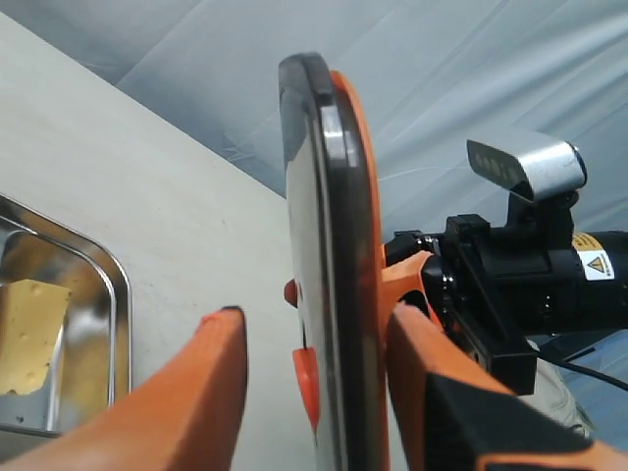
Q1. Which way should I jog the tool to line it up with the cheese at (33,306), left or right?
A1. left

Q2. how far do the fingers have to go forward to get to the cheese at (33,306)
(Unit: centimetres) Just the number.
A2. 17.9

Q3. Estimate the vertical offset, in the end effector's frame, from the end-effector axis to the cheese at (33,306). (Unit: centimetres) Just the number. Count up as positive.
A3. -9.8

